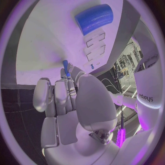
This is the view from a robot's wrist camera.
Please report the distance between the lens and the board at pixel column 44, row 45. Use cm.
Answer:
Approximately 7.0 centimetres
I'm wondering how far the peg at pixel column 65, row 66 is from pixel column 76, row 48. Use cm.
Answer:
Approximately 5.3 centimetres
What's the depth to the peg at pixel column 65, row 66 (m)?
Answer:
Approximately 0.127 metres
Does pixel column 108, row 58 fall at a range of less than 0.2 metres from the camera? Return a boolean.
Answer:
False
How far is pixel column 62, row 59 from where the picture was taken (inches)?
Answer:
Approximately 5.4 inches
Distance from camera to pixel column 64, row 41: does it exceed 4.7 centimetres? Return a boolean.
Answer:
True
